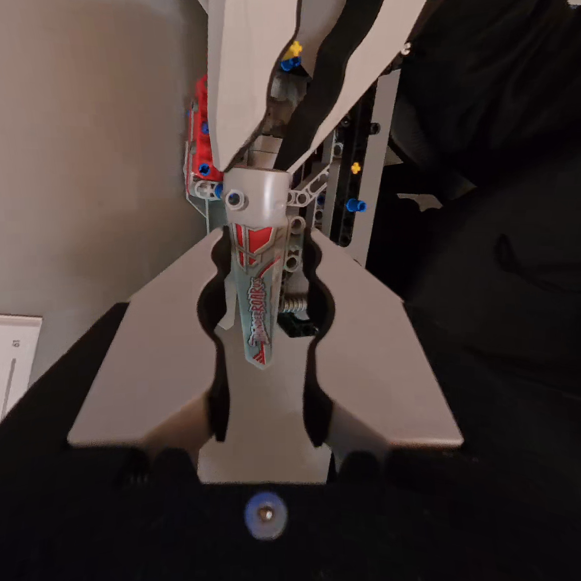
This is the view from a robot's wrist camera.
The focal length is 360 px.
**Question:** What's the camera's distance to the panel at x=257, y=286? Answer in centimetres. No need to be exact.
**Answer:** 14 cm.

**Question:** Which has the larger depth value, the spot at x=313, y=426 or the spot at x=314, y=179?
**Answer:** The spot at x=314, y=179.

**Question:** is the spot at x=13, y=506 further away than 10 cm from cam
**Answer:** No.

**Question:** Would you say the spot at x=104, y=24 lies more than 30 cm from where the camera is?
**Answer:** No.

